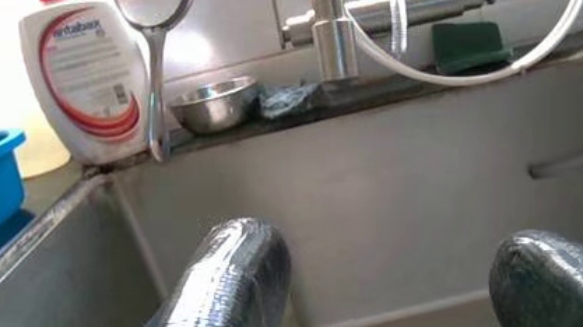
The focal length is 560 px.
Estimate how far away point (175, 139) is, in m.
0.508
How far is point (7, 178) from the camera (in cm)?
38.2
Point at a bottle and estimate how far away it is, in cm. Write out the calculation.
Location: (84, 64)
Opposite edges: (26, 62), (123, 23)
Size in the image = sqrt((123 - 26)**2 + (62 - 23)**2) = 105 px
True size ~ 8.6 cm
Depth = focal length * true size / size in the image = 560 * 8.6 / 105 = 45.9 cm
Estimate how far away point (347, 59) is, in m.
0.310
